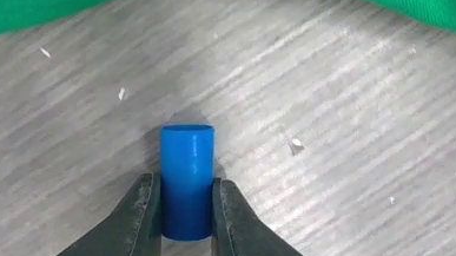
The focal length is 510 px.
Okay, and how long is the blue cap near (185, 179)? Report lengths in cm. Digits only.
3.2
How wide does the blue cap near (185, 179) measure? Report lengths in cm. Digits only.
1.4
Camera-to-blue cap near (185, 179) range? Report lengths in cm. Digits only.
13.9
